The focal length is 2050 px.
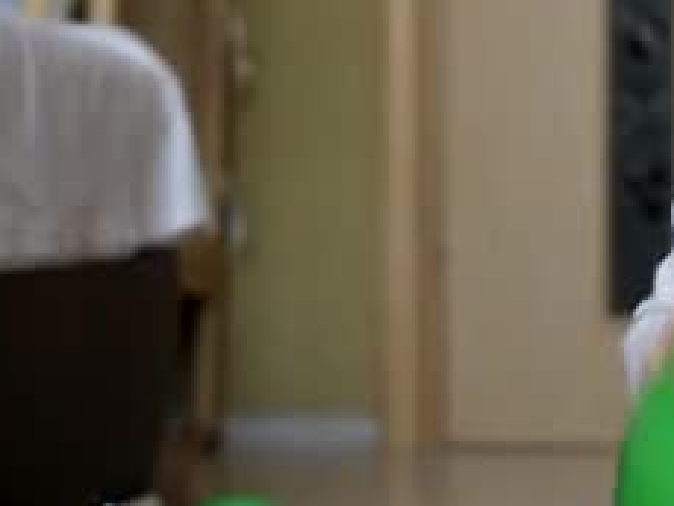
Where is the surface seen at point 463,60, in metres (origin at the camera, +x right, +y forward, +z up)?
(0.20, 3.20, 0.30)

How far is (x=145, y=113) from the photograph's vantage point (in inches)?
85.5

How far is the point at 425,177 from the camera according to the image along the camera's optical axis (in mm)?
3191

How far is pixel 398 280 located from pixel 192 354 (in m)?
0.34

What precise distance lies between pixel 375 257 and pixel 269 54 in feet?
1.20

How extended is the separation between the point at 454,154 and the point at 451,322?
26 centimetres

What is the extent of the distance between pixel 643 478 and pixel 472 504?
5.57ft

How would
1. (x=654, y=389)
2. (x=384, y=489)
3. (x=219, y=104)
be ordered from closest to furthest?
(x=654, y=389)
(x=384, y=489)
(x=219, y=104)

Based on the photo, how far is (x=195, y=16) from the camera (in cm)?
296

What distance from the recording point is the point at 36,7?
8.08ft

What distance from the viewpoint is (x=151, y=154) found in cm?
220

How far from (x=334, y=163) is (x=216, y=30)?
0.33 m

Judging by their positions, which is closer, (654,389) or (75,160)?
(654,389)

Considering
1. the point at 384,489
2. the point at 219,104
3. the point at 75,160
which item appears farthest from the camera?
the point at 219,104

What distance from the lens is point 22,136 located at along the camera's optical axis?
5.98 feet

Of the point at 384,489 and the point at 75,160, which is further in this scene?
the point at 384,489

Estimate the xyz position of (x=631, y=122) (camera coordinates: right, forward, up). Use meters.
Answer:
(0.45, 3.10, 0.20)

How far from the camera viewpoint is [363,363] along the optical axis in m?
3.26

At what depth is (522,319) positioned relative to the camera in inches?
124

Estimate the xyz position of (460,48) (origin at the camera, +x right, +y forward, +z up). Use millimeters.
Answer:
(193, 3203, 319)

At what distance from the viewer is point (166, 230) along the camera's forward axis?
223 cm

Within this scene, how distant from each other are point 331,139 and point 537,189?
349 mm

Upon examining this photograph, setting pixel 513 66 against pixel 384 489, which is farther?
pixel 513 66
